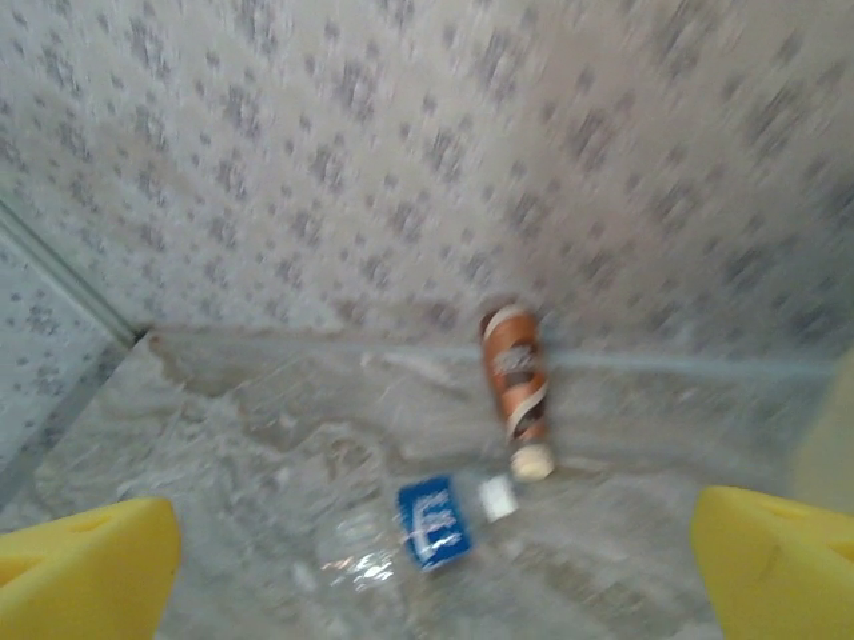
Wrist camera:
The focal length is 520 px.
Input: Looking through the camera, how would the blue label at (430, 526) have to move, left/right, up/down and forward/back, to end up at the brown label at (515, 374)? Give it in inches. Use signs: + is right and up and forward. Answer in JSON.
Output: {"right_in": 3.1, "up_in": 4.3, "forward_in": 3.2}
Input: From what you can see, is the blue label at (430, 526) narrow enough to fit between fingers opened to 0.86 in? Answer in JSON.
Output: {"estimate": false}
